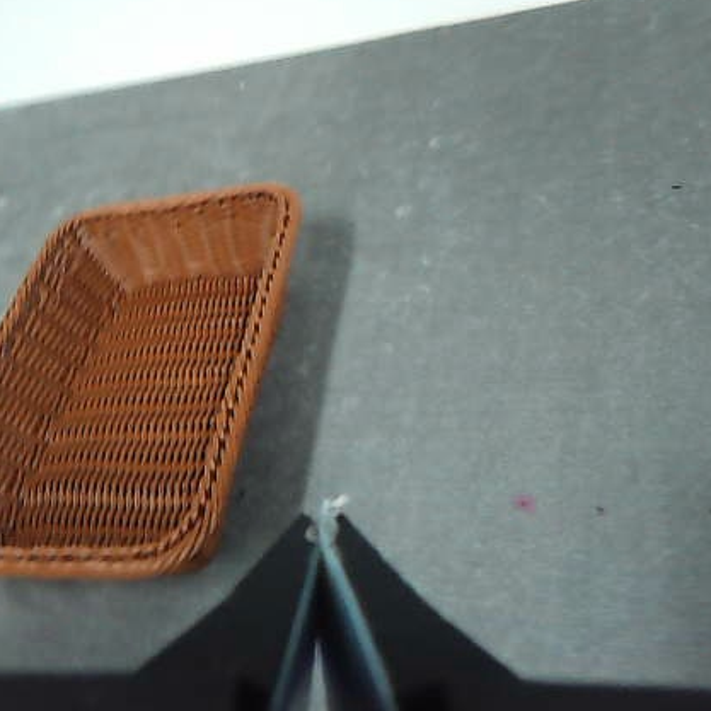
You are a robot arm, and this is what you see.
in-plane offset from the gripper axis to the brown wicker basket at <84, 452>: Left: 15.5 centimetres, down: 14.6 centimetres
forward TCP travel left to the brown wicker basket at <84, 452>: 32.3 centimetres
